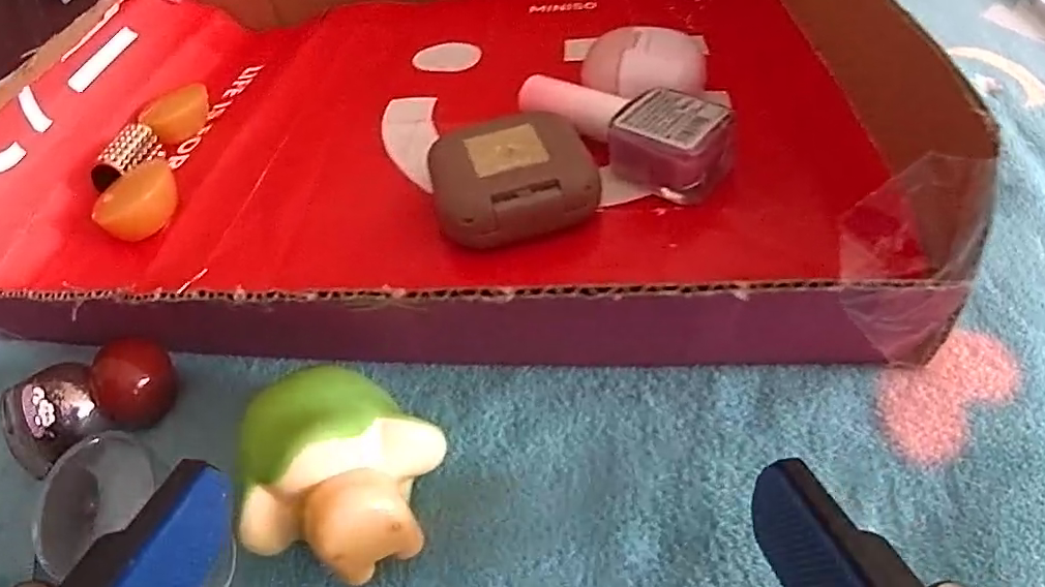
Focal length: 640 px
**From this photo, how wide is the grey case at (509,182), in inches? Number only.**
1.9

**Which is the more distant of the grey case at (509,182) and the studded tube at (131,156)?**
studded tube

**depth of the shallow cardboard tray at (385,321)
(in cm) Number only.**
13.7

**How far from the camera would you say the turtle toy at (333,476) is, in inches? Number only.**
4.5

